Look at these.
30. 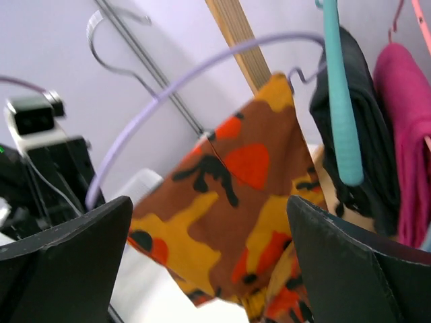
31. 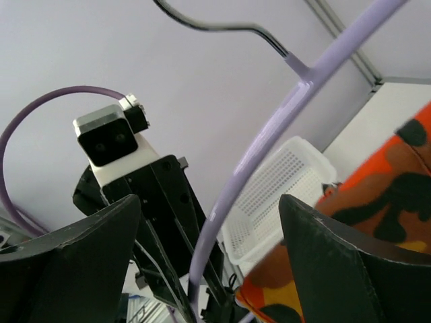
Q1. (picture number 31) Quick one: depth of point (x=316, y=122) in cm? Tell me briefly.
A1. Around 86.3 centimetres.

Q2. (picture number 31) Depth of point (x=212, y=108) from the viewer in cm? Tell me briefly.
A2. That's 77.1 centimetres.

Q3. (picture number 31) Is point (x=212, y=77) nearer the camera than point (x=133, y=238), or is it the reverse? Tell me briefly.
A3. Point (x=133, y=238) is closer.

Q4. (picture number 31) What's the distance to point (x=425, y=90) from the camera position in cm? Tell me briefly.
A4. 65.2 centimetres.

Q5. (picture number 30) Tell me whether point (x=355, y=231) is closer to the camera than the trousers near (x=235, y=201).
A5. Yes.

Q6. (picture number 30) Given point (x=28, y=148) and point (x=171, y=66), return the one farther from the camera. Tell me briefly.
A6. Looks like point (x=171, y=66).

